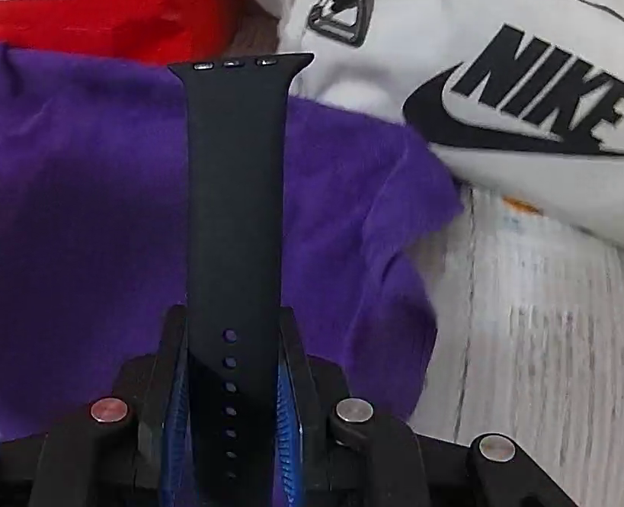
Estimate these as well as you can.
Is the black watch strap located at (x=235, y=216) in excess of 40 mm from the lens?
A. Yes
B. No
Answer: A
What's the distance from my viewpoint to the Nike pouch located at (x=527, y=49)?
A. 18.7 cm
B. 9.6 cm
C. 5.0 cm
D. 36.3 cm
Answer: A
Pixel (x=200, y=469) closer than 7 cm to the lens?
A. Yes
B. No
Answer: B
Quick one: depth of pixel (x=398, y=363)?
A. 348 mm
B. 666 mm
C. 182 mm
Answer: C
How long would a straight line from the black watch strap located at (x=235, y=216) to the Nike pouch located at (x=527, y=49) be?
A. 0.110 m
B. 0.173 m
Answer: B
